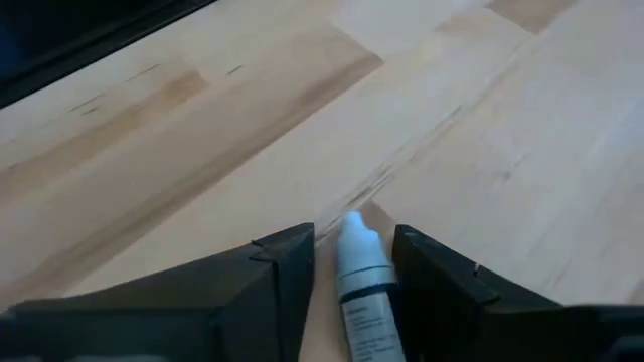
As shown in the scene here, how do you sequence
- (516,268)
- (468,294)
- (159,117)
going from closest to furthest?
(468,294)
(516,268)
(159,117)

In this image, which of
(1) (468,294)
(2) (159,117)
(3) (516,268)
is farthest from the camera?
(2) (159,117)

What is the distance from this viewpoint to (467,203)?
102 millimetres

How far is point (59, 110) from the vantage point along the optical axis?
0.115 meters

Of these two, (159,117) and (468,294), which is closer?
(468,294)

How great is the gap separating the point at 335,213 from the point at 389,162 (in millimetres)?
26

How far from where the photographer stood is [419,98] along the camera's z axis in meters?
0.118

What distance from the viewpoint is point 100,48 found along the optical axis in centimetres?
12.9

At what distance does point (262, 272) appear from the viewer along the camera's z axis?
5.2cm

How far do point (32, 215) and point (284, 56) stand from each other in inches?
3.86

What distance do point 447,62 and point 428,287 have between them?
8.8 cm

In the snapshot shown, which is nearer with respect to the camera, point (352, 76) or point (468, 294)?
point (468, 294)

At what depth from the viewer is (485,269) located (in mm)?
73

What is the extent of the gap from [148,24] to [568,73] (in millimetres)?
168

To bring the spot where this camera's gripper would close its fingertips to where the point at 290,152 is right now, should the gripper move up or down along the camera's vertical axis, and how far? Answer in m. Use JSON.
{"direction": "up", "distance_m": 0.028}

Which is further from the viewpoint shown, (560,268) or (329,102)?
(329,102)

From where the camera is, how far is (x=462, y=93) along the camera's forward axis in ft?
0.392

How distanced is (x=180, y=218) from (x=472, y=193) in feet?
0.298

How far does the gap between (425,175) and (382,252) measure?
32mm

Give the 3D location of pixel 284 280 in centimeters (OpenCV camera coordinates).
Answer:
(-0.9, 2.0, 6.6)

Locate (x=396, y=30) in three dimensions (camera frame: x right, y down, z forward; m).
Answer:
(0.028, -0.062, 0.133)

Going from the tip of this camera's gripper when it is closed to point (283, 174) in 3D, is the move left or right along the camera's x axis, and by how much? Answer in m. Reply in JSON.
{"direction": "left", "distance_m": 0.025}

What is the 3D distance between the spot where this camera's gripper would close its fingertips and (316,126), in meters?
0.040

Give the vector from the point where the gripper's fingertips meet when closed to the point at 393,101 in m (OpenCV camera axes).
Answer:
(0.013, -0.048, 0.009)

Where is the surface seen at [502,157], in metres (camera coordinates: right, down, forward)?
(0.058, -0.008, 0.108)

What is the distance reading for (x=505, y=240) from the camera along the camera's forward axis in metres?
0.097

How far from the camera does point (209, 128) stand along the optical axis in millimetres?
113
